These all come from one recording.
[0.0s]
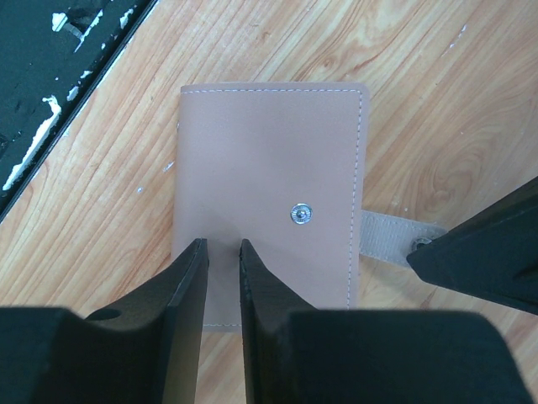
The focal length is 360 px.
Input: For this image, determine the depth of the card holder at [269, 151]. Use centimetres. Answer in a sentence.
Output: The z-distance from the camera to the card holder at [269, 151] is 15.1 centimeters.
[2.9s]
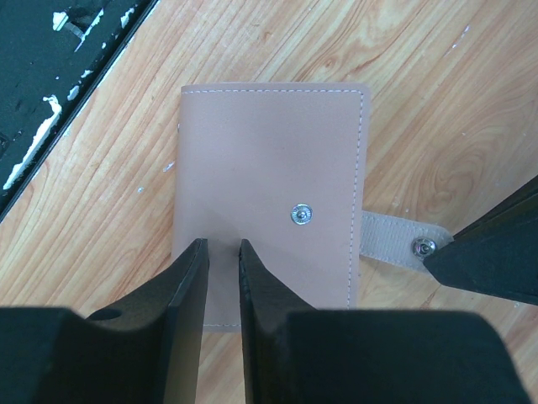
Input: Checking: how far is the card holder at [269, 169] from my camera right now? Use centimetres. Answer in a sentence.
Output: From the viewpoint of this photo, the card holder at [269, 169] is 15.2 centimeters away.
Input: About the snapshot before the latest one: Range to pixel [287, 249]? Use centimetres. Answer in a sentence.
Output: Relative to the camera, pixel [287, 249] sits at a depth of 15.4 centimeters.
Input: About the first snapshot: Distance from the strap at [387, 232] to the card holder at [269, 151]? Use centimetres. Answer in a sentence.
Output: The vector from the card holder at [269, 151] to the strap at [387, 232] has a length of 6.8 centimeters.
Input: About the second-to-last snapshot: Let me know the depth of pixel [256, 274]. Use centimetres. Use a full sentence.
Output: The distance from the camera to pixel [256, 274] comes out to 10.3 centimeters.
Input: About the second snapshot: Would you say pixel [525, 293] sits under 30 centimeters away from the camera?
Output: yes
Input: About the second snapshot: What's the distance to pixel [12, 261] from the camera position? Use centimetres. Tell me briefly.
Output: Pixel [12, 261] appears at a camera distance of 15.0 centimeters.
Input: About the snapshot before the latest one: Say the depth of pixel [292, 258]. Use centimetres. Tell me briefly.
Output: The camera sees pixel [292, 258] at a depth of 15.4 centimeters.
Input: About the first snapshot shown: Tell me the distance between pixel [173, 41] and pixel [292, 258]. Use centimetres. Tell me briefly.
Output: The distance from pixel [173, 41] to pixel [292, 258] is 10.5 centimeters.
